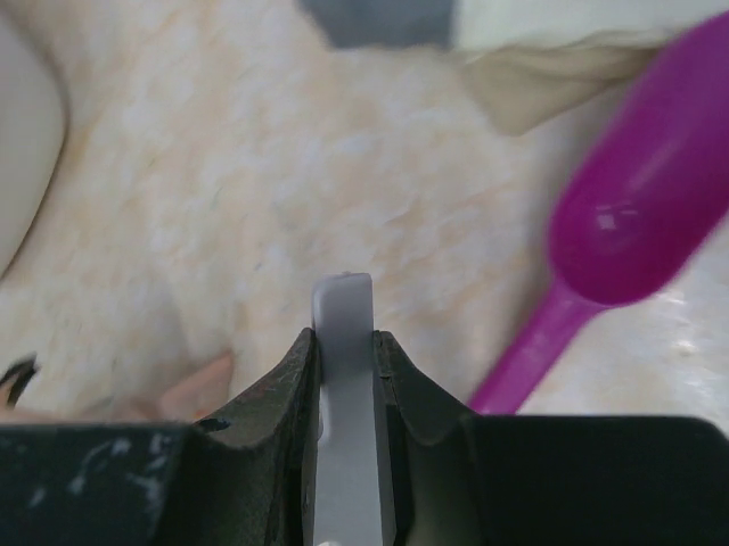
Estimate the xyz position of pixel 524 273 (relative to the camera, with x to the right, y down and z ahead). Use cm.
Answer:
(8.7, -0.2, 24.1)

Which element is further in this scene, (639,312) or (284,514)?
(639,312)

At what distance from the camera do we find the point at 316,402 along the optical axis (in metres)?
0.134

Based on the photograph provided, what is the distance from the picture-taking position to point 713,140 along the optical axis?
16.8 centimetres

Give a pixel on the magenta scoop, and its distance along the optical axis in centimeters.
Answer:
[638,216], 19.1 centimeters

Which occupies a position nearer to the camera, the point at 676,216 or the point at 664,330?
the point at 676,216

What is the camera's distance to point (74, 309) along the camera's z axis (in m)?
0.380

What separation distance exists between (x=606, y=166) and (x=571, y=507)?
7.46 inches

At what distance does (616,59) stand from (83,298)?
0.409 m

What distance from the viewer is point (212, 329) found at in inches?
12.80

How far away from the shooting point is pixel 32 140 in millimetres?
332

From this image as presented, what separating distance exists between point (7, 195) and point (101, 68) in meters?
0.121

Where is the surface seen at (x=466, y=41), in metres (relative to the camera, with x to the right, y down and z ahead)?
(0.048, -0.110, 0.206)

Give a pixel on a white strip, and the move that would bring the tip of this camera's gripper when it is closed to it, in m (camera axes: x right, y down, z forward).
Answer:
(343, 298), offset (-0.003, -0.013, -0.006)

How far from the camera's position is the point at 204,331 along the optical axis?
1.076ft

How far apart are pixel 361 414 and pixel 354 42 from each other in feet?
0.682

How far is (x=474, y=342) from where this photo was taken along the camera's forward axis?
0.836ft

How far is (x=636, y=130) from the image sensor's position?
177mm

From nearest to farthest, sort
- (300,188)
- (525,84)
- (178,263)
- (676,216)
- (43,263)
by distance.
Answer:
1. (676,216)
2. (525,84)
3. (300,188)
4. (178,263)
5. (43,263)
